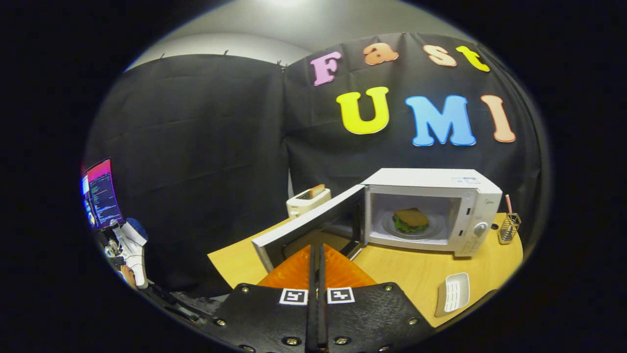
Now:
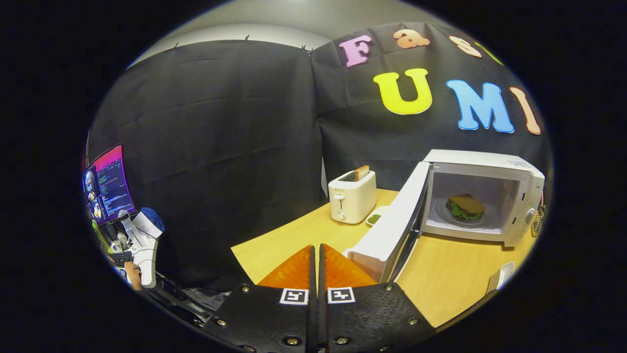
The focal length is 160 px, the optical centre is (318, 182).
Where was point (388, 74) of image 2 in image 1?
[350, 93]
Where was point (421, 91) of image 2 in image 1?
[379, 110]
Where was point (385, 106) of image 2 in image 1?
[344, 126]
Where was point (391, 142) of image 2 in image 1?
[349, 160]
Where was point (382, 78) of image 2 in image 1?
[344, 98]
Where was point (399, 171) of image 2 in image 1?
hidden
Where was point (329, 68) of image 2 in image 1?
[299, 87]
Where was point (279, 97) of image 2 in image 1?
[250, 117]
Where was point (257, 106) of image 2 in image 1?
[229, 126]
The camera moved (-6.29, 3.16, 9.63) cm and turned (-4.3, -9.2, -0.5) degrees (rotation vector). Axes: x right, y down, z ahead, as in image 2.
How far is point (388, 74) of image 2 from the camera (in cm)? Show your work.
Same point in image 1: (350, 93)
Lens distortion: too large to triangulate
Estimated depth ~ 64.2 cm
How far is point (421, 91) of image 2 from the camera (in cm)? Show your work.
Same point in image 1: (379, 110)
Lens distortion: too large to triangulate
Estimated depth ~ 56.2 cm
